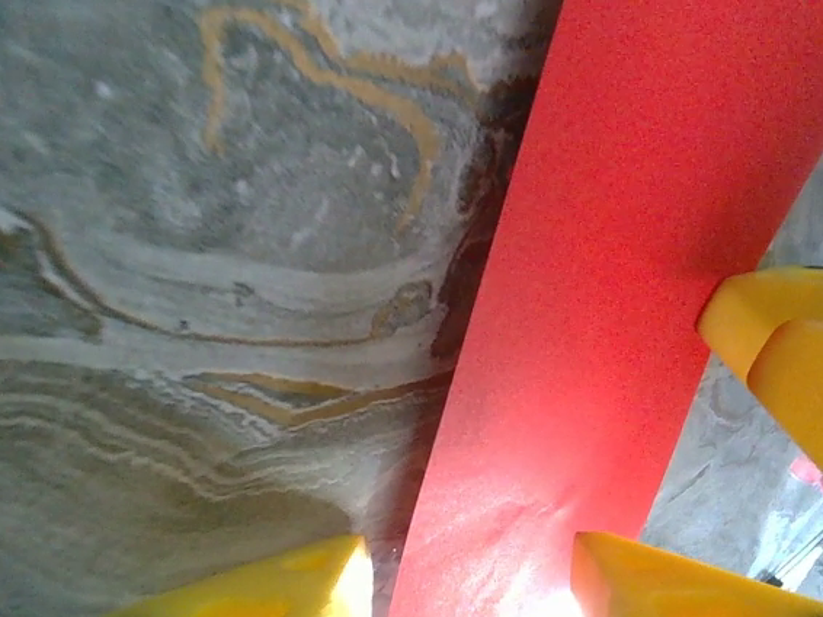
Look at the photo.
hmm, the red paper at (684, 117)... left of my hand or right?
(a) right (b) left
a

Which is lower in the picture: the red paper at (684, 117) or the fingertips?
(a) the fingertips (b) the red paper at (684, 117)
a

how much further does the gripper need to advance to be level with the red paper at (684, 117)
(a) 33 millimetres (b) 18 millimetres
a

